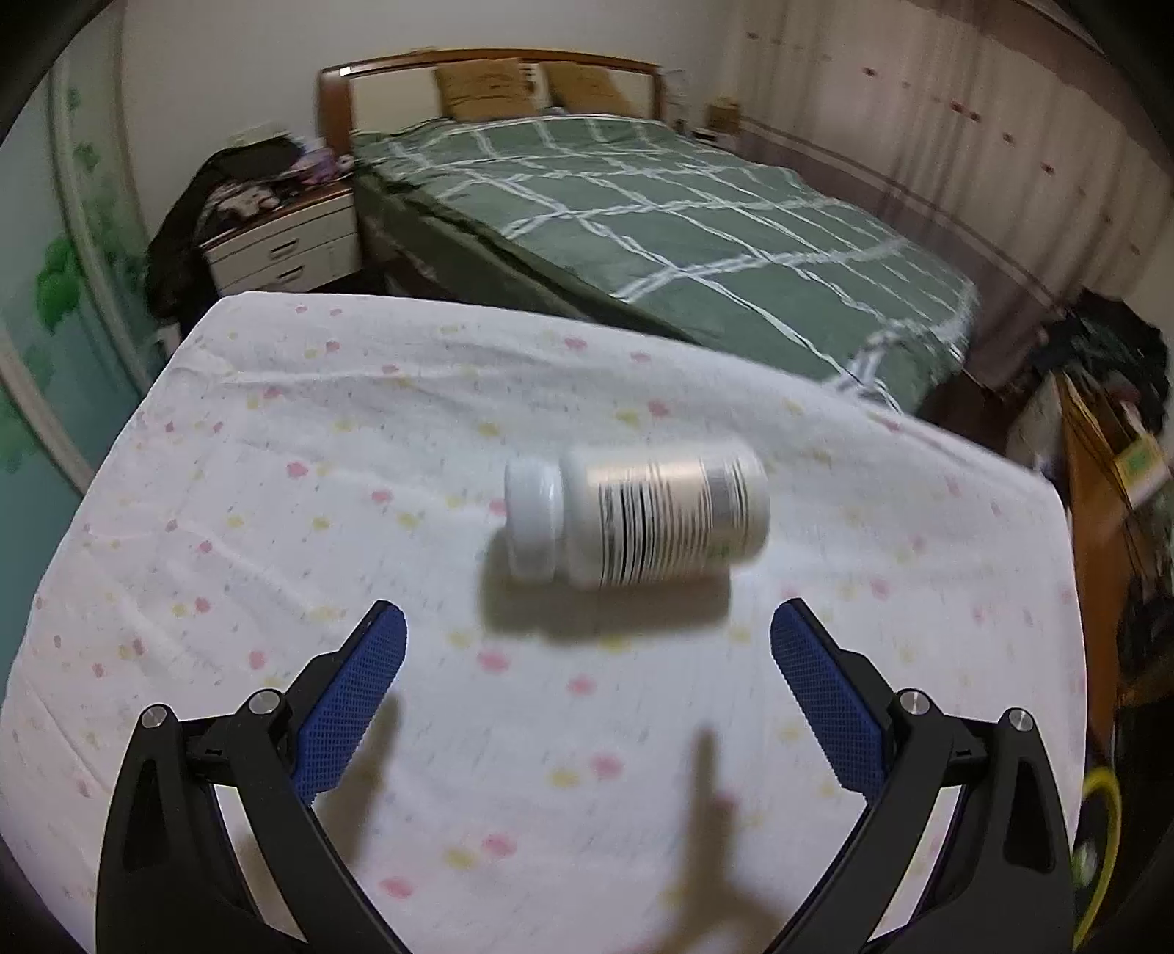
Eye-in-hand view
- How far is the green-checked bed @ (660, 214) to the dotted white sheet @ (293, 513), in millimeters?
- The distance is about 1048 millimeters.
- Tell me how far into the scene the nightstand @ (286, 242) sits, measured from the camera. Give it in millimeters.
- Around 1204 millimeters.
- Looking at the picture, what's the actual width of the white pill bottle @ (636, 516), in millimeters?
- Around 45 millimeters across.
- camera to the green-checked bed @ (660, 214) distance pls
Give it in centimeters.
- Looks like 92.5 centimeters.
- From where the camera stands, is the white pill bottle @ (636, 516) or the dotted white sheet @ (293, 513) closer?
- The white pill bottle is in front.
